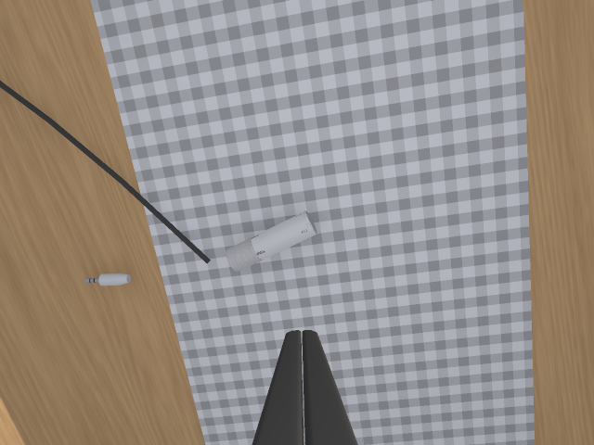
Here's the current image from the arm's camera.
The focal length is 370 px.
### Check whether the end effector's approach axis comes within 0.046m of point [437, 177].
No

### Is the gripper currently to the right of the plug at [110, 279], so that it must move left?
Yes

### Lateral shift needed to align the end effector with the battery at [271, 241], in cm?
1.8cm to the left

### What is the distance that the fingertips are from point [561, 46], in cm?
~24.5cm

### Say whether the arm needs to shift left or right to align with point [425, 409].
Right

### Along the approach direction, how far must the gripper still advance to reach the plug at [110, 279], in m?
~0.129m

